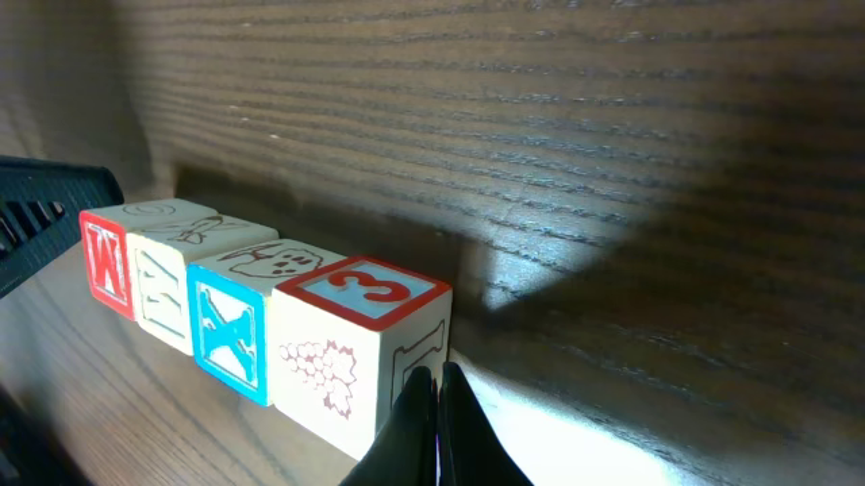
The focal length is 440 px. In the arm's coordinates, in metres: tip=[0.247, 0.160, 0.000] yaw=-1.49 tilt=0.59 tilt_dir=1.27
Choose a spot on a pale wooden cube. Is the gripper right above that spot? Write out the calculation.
Pale wooden cube: at (358, 315)
Where the gripper would land: (460, 372)
Offset right in the image ≈ -0.008 m
Offset up in the image ≈ 0.023 m
Image right, in the arm's axes = (cos(yaw), sin(yaw)) = (cos(-1.49), sin(-1.49)) = (0.081, -0.997)
Image up, in the arm's axes = (-sin(yaw), cos(yaw)) = (0.997, 0.081)
Move = offset right × image right + offset up × image up = -0.008 × (0.081, -0.997) + 0.023 × (0.997, 0.081) = (0.022, 0.010) m
Target = tip + move = (0.247, 0.160) + (0.022, 0.010) = (0.269, 0.170) m
Distance to move = √(0.022² + 0.010²) = 0.024 m
Lined up (within 0.02 m)? 0.024 ≥ 0.02, so no
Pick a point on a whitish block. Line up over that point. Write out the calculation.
Whitish block: at (233, 278)
Where the gripper would land: (460, 372)
Offset right in the image ≈ -0.043 m
Offset up in the image ≈ 0.025 m
Image right, in the arm's axes = (cos(yaw), sin(yaw)) = (cos(-1.49), sin(-1.49)) = (0.081, -0.997)
Image up, in the arm's axes = (-sin(yaw), cos(yaw)) = (0.997, 0.081)
Move = offset right × image right + offset up × image up = -0.043 × (0.081, -0.997) + 0.025 × (0.997, 0.081) = (0.021, 0.045) m
Target = tip + move = (0.247, 0.160) + (0.021, 0.045) = (0.268, 0.205) m
Distance to move = √(0.021² + 0.045²) = 0.050 m
Lined up already (within 0.02 m)? 0.050 ≥ 0.02, so no
